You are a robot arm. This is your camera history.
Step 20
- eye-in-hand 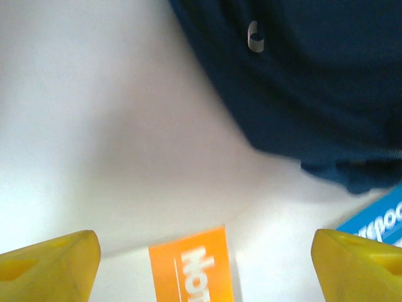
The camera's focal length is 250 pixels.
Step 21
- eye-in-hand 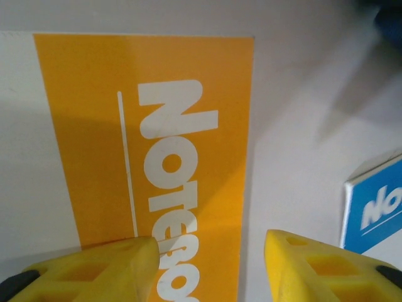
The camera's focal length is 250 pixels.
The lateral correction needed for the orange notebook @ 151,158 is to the left.
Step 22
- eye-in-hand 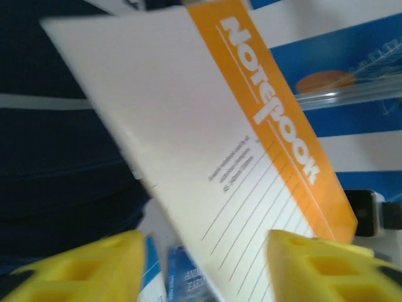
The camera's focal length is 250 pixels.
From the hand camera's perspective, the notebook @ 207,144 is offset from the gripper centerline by 22 mm up.
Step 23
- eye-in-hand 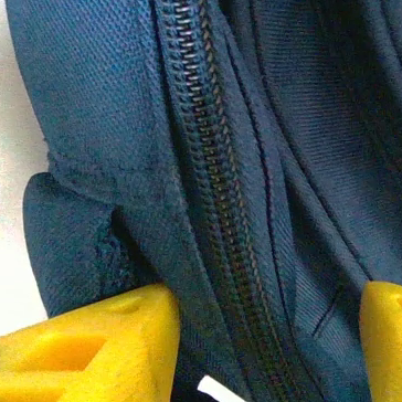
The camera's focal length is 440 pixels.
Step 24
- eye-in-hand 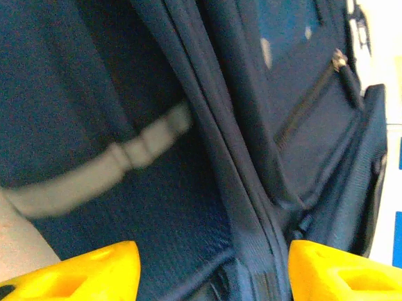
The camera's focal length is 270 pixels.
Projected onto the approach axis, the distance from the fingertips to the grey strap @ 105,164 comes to 33 mm.
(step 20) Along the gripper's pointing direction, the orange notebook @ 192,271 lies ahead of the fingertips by 63 mm.
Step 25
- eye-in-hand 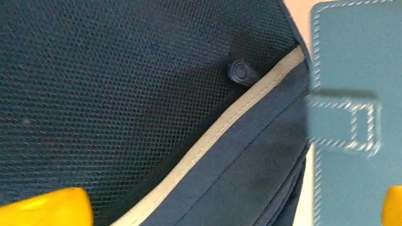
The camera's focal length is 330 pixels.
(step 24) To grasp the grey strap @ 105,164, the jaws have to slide left.
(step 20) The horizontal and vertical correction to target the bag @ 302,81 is 64 mm to the right and 43 mm up.
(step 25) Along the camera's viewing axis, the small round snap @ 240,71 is 181 mm out.
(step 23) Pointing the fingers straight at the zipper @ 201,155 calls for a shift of 11 mm to the left and 39 mm up.
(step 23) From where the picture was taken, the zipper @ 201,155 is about 71 mm away.
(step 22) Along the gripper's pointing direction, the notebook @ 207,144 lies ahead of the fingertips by 41 mm.
